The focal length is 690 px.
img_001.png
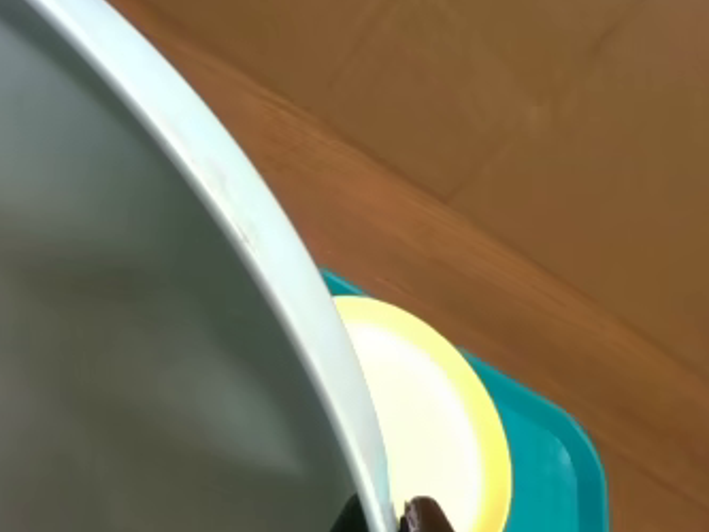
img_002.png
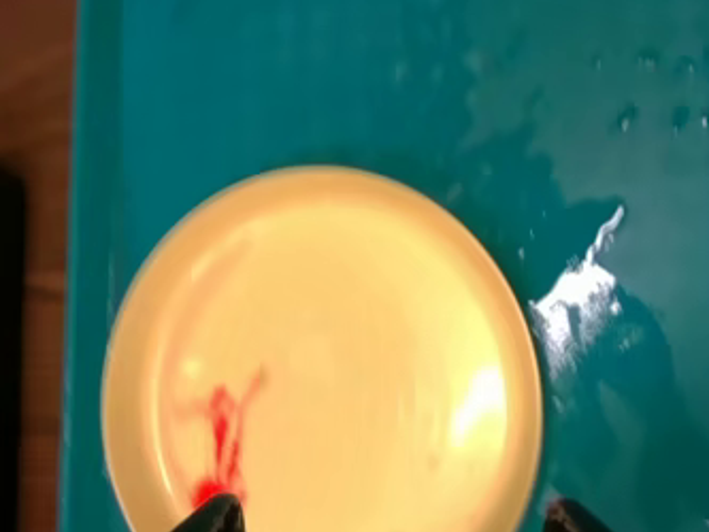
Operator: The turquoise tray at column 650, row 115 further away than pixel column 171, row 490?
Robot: no
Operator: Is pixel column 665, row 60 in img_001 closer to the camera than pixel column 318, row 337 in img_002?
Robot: no
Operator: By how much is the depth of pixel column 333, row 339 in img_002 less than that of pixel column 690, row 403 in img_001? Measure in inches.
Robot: 14.7 inches
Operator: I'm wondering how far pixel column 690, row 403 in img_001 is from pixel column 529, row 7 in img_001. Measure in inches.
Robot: 16.3 inches
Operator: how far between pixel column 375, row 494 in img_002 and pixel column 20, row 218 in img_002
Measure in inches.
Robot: 8.9 inches
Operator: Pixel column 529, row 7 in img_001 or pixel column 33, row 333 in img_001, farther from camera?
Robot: pixel column 529, row 7 in img_001
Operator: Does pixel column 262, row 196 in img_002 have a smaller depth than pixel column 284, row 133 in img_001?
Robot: yes
